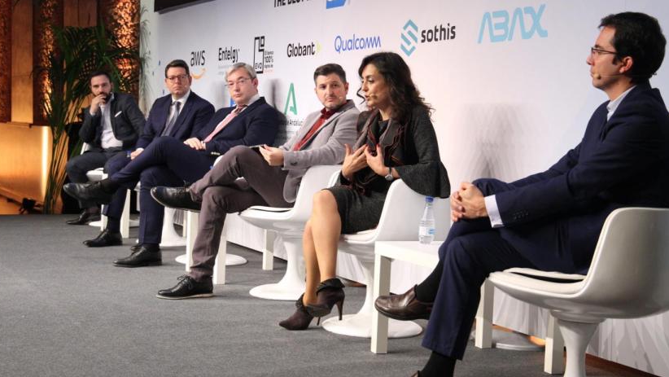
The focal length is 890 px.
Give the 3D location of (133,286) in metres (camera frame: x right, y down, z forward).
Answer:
(-1.09, 0.53, 4.87)

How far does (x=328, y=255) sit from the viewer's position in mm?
3767

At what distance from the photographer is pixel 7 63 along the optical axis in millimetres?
13158

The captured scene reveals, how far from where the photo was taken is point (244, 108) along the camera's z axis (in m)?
5.70

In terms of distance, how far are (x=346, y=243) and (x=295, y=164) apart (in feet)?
2.55

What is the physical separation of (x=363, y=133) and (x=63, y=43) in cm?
515

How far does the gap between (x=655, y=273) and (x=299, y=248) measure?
8.15ft

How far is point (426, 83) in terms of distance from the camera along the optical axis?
15.1ft

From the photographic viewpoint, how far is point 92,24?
1037 cm

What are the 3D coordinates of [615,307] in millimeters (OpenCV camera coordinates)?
(808, 341, 2539)

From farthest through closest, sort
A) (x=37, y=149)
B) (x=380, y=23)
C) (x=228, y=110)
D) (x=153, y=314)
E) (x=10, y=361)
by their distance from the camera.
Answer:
(x=37, y=149)
(x=228, y=110)
(x=380, y=23)
(x=153, y=314)
(x=10, y=361)

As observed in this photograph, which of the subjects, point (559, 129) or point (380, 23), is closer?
point (559, 129)

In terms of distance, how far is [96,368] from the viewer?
3.17 meters

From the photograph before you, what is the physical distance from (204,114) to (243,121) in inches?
23.4

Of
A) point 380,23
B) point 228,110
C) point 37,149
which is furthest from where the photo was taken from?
point 37,149

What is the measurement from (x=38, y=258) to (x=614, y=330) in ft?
12.4

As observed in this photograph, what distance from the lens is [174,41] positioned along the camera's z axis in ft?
25.8

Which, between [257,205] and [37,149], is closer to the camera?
[257,205]

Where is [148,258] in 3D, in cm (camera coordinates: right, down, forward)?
(-116, 44, 557)

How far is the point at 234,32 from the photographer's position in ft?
22.2

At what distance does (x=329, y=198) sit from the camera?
382 cm

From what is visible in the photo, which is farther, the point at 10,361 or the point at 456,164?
the point at 456,164

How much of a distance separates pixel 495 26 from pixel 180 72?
2.79 metres
